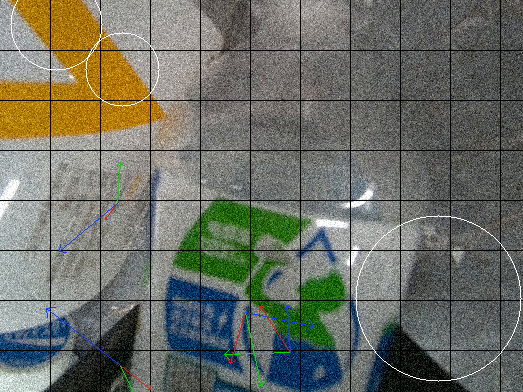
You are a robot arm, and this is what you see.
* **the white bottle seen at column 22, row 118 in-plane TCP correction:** 2 inches to the left, then 3 inches up
